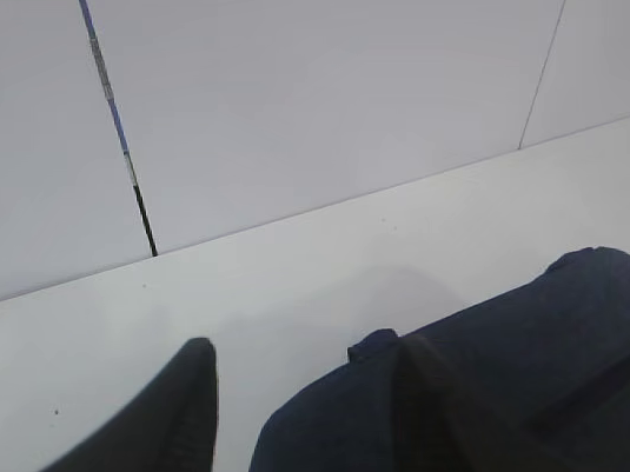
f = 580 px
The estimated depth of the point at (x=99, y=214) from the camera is 16.8 in.
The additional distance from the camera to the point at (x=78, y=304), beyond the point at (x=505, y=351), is 8.1 in.
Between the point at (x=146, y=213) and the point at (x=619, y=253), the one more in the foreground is the point at (x=619, y=253).
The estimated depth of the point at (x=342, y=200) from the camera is 21.3 in.
